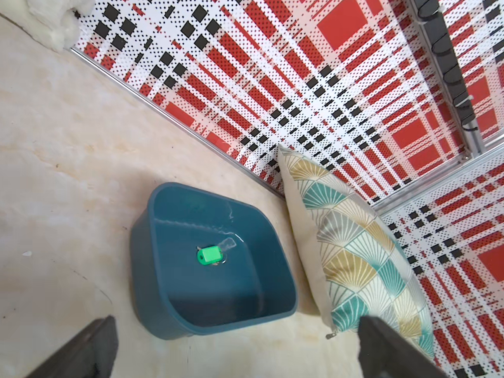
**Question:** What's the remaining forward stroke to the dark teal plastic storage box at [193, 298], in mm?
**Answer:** ~174 millimetres.

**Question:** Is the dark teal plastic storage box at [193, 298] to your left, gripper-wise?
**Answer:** Yes.

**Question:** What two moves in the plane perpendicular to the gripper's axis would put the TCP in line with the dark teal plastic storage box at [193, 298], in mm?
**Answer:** Left by 53 millimetres, down by 186 millimetres.

